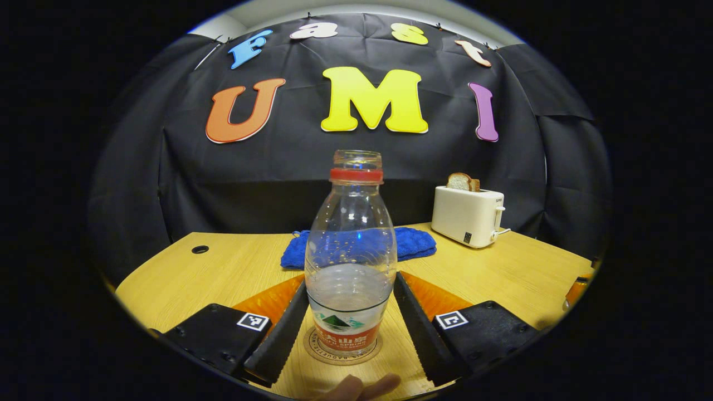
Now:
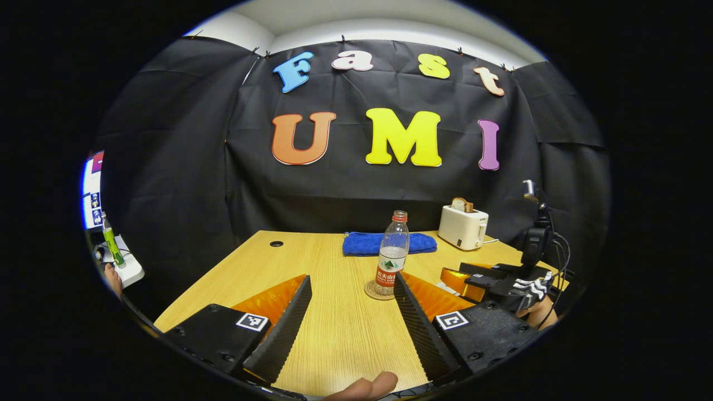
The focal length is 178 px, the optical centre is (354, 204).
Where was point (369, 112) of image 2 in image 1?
[326, 72]
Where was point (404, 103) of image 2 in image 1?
[374, 62]
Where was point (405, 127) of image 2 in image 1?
[376, 85]
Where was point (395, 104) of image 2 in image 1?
[362, 63]
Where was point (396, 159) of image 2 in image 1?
[365, 124]
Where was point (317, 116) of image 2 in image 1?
[262, 84]
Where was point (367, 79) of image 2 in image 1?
[329, 44]
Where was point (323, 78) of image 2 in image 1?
[278, 49]
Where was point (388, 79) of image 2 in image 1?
[354, 42]
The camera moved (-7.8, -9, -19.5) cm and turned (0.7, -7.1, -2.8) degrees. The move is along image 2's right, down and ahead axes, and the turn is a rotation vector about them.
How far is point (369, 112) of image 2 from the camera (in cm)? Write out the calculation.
In image 1: (326, 72)
Lens distortion: too large to triangulate
Depth by eye ≈ 68.5 cm
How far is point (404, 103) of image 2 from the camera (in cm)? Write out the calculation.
In image 1: (374, 62)
Lens distortion: too large to triangulate
Depth by eye ≈ 67.0 cm
